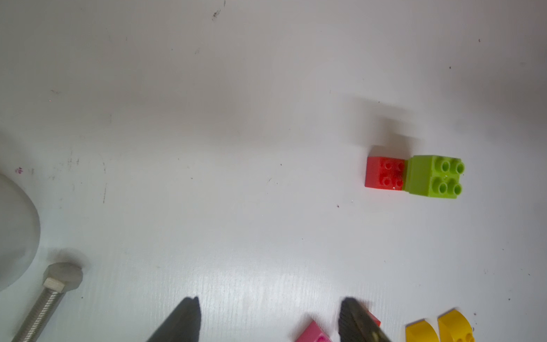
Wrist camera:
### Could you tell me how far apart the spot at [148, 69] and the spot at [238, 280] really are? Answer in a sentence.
Measured in 3D, the distance from the spot at [148, 69] to the spot at [238, 280] is 0.194 m.

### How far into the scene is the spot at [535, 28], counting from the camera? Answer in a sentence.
Seen from the camera, the spot at [535, 28] lies at a depth of 0.338 m.

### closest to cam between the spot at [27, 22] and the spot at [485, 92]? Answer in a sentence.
Between the spot at [27, 22] and the spot at [485, 92], the one closer to the camera is the spot at [27, 22].

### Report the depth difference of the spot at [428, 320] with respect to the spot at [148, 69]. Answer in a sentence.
The front-to-back separation from the spot at [148, 69] back to the spot at [428, 320] is 0.100 m.

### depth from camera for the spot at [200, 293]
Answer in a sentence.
The camera is separated from the spot at [200, 293] by 0.213 m.

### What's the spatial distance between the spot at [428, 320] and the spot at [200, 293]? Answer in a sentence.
Going straight from the spot at [428, 320] to the spot at [200, 293] covers 0.288 m.

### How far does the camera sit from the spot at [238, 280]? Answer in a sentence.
Judging by eye, the spot at [238, 280] is 0.223 m from the camera.

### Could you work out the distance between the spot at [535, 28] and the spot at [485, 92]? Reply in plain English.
Straight-line distance, the spot at [535, 28] to the spot at [485, 92]: 0.129 m.

